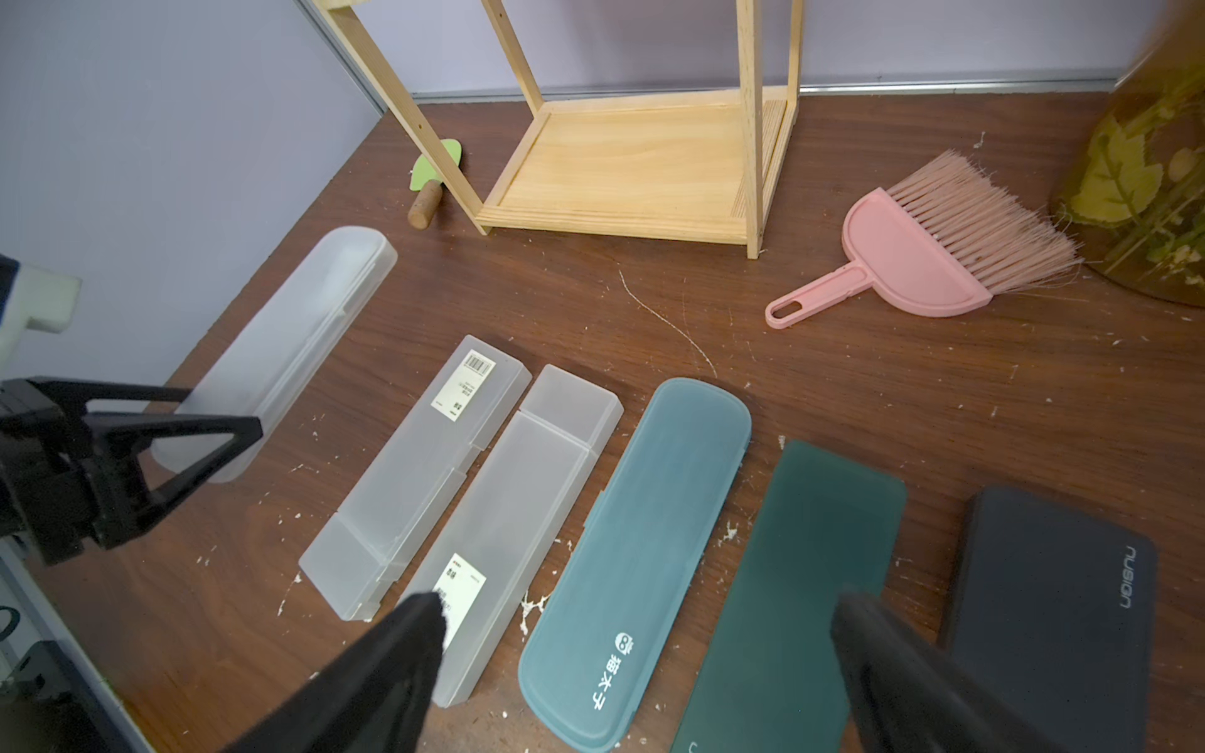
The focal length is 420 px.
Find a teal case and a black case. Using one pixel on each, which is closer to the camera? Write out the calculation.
Teal case: pixel (592, 652), depth ≈ 25.5 cm
Black case: pixel (1048, 623), depth ≈ 20.1 cm
Comparison: 20.1 < 25.5
Closer to the camera: black case
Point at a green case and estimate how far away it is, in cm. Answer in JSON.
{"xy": [767, 699], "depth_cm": 21.9}
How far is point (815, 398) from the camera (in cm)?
30.4
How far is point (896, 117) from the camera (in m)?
0.40
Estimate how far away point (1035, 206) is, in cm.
32.1
